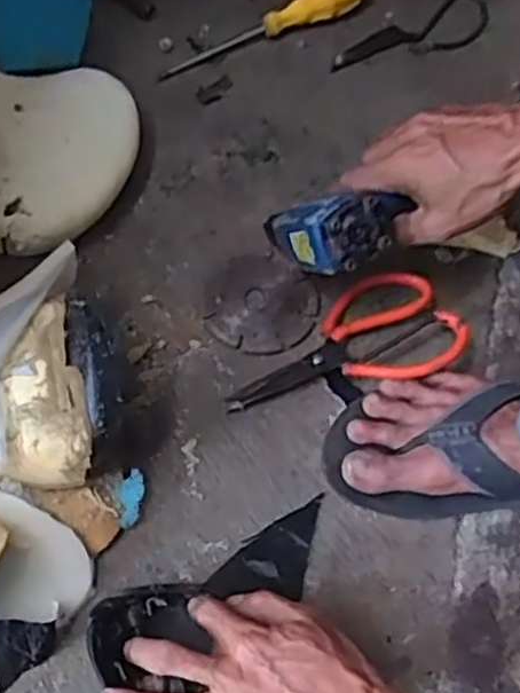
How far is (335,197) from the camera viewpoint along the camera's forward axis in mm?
618

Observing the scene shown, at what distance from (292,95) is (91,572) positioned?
1.594ft

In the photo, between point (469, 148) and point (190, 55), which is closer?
point (469, 148)

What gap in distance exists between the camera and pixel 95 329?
1.810 ft

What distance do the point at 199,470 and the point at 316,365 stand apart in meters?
0.130

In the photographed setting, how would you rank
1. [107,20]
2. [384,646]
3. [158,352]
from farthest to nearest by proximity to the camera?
[107,20], [158,352], [384,646]

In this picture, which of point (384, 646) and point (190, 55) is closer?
point (384, 646)

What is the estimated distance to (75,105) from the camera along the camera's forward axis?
0.699 meters

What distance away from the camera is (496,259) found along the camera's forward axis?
2.502ft

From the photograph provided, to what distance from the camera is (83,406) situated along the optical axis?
0.531m

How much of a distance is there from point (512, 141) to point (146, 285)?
0.941 feet

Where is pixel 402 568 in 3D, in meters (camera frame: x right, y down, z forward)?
(0.111, 0.175, 0.617)

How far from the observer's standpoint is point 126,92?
2.417 ft

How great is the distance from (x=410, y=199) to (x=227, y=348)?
0.174 metres

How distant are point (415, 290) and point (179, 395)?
218 millimetres

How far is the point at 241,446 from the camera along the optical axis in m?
0.633

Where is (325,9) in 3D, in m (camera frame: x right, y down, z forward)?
(0.053, -0.307, 0.850)

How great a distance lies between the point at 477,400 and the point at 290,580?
0.650ft

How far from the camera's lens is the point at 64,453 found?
0.531m

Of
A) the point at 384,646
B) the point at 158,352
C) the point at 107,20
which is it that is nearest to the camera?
the point at 384,646

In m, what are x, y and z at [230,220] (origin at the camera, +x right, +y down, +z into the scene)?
(-0.030, -0.104, 0.732)

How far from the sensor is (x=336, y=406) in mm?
669

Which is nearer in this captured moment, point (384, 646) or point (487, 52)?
point (384, 646)
